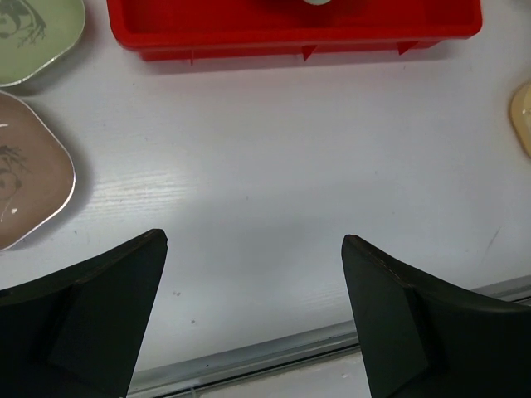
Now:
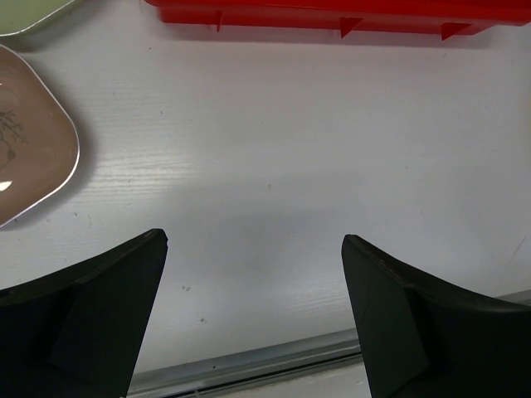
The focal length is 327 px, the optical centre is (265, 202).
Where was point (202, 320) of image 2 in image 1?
[192, 322]
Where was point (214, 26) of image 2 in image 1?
[188, 61]
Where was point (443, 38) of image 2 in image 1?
[400, 53]
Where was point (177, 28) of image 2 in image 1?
[156, 64]
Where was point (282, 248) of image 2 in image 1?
[263, 253]
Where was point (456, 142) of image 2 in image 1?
[422, 145]
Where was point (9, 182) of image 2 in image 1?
[16, 209]
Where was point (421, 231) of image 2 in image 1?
[394, 230]
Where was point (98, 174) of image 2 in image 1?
[93, 196]
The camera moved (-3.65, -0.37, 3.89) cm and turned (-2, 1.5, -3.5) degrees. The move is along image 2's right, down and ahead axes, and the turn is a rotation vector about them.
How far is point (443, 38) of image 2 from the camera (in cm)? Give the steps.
In image 1: (400, 53)
Lens distortion: small
Corrected for the turn = (400, 53) rotated by (2, -1.5, 3.5) degrees = (401, 49)
Parallax in x = 401 - 443 = -42 px
Pixels from centre = 401 - 265 = 136 px
Depth = (focal length · move right - pixels from centre · move ahead) / parallax = (327 · (-3.65) - 136 · 3.89) / (-42) = (-1193.55 - 529.04) / (-42) = -1722.59 / (-42) = 41.0 cm
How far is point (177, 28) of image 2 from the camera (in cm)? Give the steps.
In image 1: (156, 64)
Lens distortion: small
Corrected for the turn = (156, 64) rotated by (2, -1.5, 3.5) degrees = (154, 42)
Parallax in x = 154 - 177 = -23 px
Pixels from centre = 154 - 265 = -111 px
Depth = (focal length · move right - pixels from centre · move ahead) / parallax = (327 · (-3.65) - (-111) · 3.89) / (-23) = (-1193.55 - (-431.79)) / (-23) = -761.76 / (-23) = 33.1 cm
